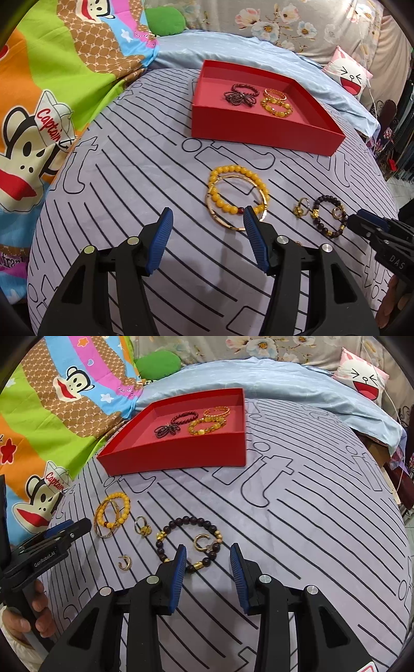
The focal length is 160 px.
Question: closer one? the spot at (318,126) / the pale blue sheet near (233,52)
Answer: The spot at (318,126).

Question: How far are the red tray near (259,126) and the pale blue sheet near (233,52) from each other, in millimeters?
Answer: 487 millimetres.

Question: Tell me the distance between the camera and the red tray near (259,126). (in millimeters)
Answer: 184 millimetres.

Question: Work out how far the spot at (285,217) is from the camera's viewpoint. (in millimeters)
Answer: 151 millimetres.

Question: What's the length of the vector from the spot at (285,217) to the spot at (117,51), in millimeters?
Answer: 540 millimetres.

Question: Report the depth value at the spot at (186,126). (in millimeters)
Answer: 222 millimetres.

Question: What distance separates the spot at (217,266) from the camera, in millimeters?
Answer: 118 millimetres.

